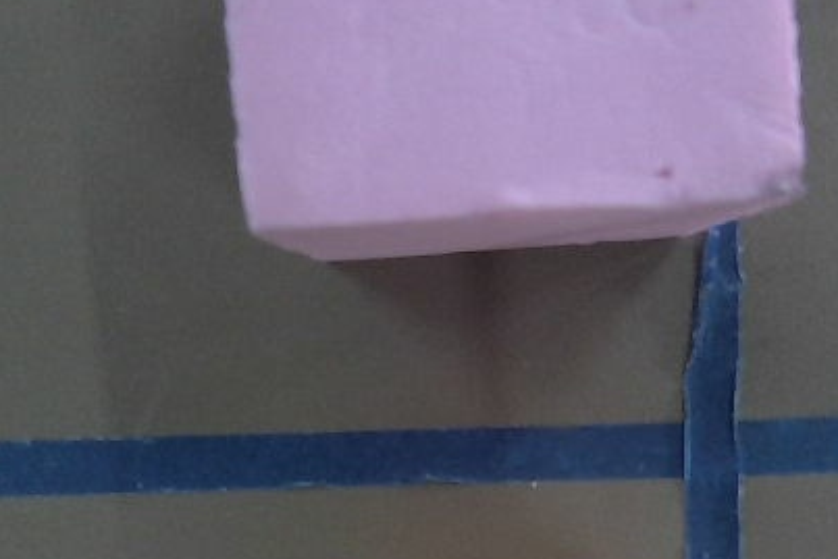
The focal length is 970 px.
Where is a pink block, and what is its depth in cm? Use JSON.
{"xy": [475, 69], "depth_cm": 10.5}
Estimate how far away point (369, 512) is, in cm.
16.9
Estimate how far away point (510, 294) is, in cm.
16.6
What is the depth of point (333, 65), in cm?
10.5
